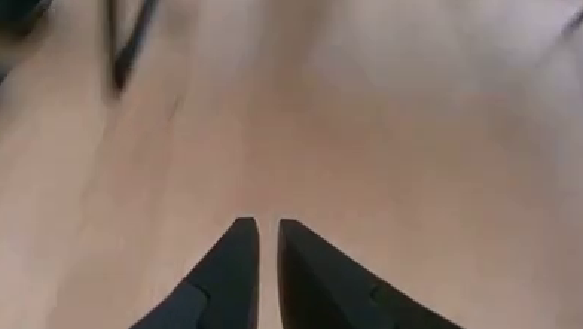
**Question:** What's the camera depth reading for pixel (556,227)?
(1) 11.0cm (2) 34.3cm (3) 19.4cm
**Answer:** (2)

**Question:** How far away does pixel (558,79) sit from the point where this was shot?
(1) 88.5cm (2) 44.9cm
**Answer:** (2)

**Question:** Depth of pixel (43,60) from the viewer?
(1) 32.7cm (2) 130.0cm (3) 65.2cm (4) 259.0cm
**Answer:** (1)

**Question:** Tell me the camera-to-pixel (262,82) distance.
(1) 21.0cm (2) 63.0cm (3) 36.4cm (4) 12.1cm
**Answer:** (3)

